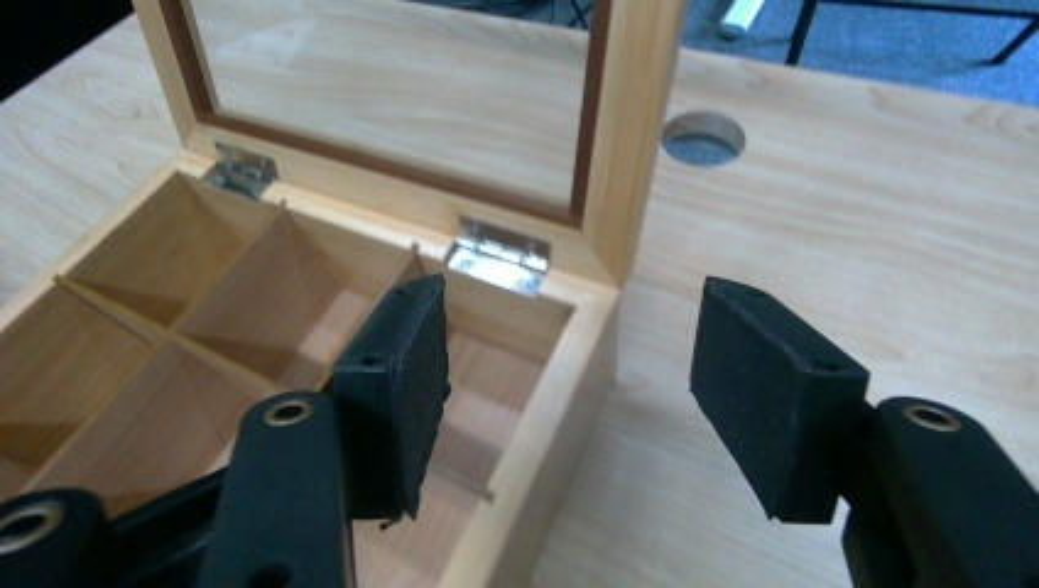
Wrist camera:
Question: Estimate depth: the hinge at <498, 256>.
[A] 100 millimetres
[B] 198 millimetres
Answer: [B] 198 millimetres

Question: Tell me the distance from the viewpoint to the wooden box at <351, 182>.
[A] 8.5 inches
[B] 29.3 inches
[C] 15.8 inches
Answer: [A] 8.5 inches

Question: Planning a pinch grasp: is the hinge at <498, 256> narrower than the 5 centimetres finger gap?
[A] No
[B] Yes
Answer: [B] Yes

